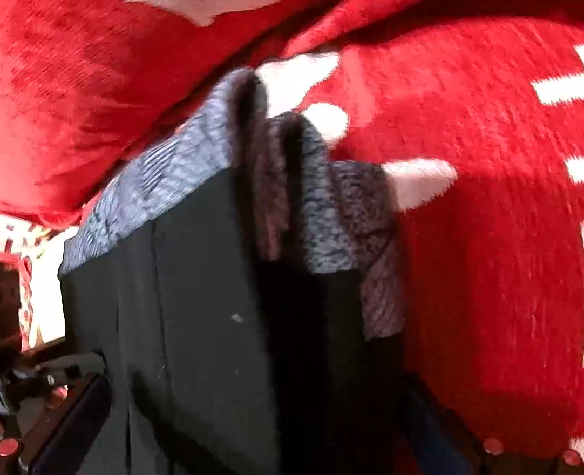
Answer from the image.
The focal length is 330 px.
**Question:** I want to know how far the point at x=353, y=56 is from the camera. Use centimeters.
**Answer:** about 13.5 centimeters

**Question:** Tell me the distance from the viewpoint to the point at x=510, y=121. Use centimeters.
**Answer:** about 9.2 centimeters

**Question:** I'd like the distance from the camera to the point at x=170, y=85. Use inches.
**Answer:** about 7.0 inches

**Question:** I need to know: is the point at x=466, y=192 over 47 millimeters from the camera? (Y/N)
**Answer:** Y

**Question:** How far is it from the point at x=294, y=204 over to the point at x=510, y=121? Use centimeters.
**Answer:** about 8.3 centimeters

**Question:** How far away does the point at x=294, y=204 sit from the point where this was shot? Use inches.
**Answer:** about 3.4 inches

